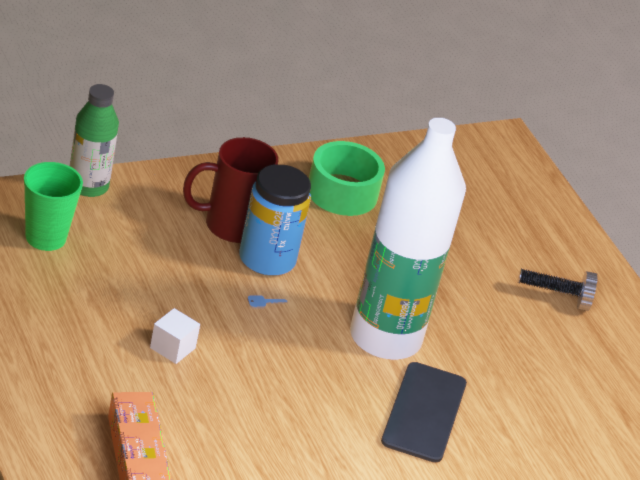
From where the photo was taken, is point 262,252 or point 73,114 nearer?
point 262,252

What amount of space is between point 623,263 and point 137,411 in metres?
0.735

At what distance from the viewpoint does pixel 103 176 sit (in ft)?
8.789

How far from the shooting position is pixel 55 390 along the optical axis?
242.1 centimetres

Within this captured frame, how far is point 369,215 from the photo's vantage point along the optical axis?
2.764m

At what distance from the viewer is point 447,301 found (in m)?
2.661

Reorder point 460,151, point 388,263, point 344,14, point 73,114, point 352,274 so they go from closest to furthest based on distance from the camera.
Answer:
point 388,263
point 352,274
point 460,151
point 73,114
point 344,14

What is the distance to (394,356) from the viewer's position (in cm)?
255.9

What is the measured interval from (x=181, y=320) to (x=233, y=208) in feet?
0.676

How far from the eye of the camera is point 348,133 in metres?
4.160

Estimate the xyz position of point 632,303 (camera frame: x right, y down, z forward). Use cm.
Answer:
(38.9, 7.9, 272.3)

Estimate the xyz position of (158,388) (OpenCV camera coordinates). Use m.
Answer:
(-0.181, 0.167, 2.453)

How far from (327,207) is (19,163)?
1284 millimetres

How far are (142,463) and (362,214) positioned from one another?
22.93 inches

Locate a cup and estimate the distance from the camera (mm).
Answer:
[50, 203], 2542 mm

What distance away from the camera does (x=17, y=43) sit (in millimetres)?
4191

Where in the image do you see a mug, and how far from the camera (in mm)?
[231, 185], 2623 mm

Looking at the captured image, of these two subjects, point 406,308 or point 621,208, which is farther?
point 621,208

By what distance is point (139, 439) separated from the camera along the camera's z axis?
233.2cm
